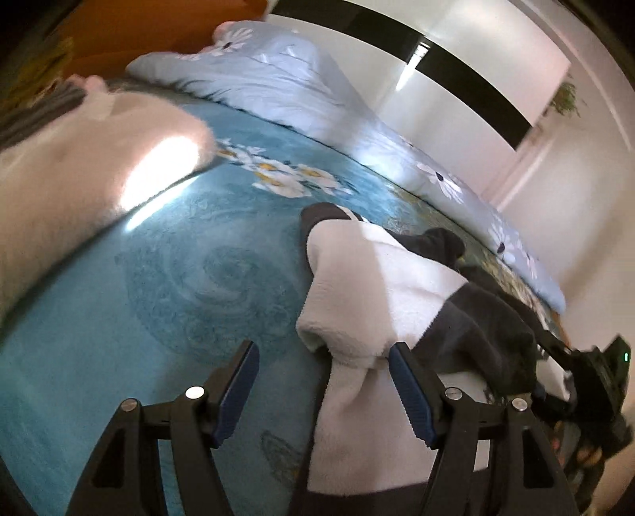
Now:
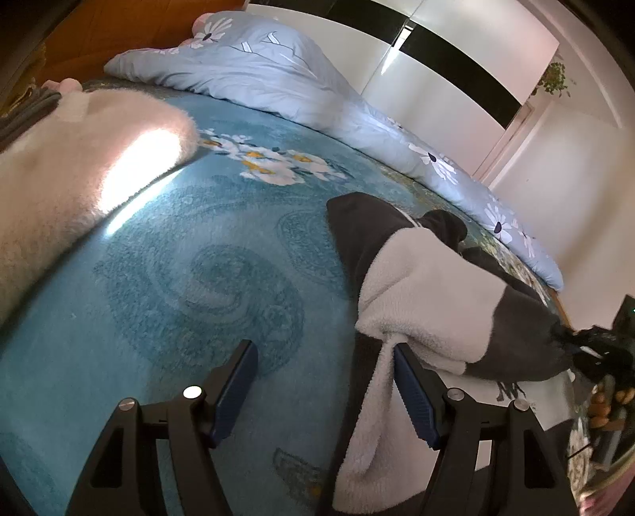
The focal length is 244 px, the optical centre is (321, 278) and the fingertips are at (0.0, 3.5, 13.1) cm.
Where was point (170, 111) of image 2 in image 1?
[189, 118]
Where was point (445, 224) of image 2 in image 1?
[444, 241]
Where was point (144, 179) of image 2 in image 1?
[164, 182]
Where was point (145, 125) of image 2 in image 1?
[165, 130]
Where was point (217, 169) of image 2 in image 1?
[231, 178]
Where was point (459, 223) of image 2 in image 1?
[456, 240]
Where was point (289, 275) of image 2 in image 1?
[291, 279]
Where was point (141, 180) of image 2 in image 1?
[161, 182]
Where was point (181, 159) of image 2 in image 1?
[199, 166]
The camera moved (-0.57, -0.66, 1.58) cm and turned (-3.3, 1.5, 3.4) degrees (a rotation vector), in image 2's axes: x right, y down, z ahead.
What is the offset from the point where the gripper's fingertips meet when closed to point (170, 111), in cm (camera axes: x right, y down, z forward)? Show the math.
Same point in image 1: (189, 118)
Lens distortion: too large to triangulate
Estimated depth ~ 16.3 cm
Right of the camera ~ -14.9 cm
Down from the camera ~ -16.5 cm
Offset = (right, down, depth) - fingertips = (-14.9, -16.5, 16.3) - (0.0, 3.5, 13.1) = (-14.9, -20.0, 3.2) cm
Between the fingers? no
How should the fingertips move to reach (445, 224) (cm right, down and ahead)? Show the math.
Same point in image 1: (444, 241)
Lens distortion: too large to triangulate
Estimated depth ~ 26.3 cm
Right of the camera ~ 15.1 cm
Down from the camera ~ -6.6 cm
Offset = (right, down, depth) - fingertips = (15.1, -6.6, 26.3) - (0.0, 3.5, 13.1) = (15.1, -10.1, 13.2) cm
Between the fingers? no
